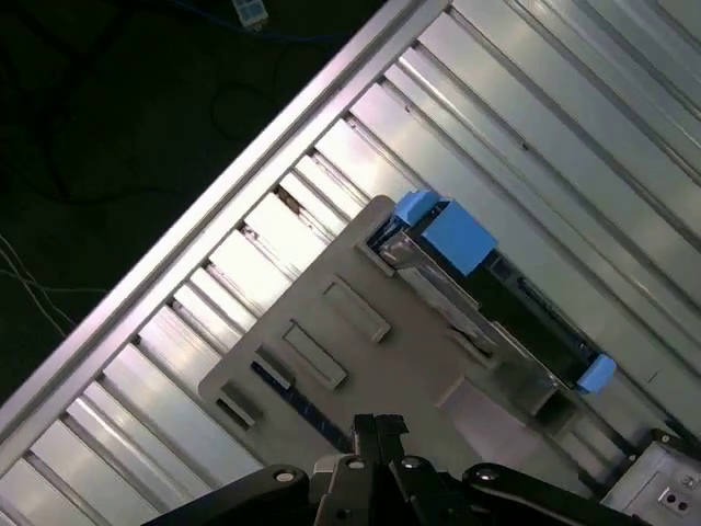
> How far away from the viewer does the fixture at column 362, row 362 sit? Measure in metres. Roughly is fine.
Looks like 0.33 metres.
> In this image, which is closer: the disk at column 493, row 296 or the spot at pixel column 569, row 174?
The nearer one is the disk at column 493, row 296.
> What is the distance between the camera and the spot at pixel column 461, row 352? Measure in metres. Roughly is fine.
It's about 0.33 metres away.
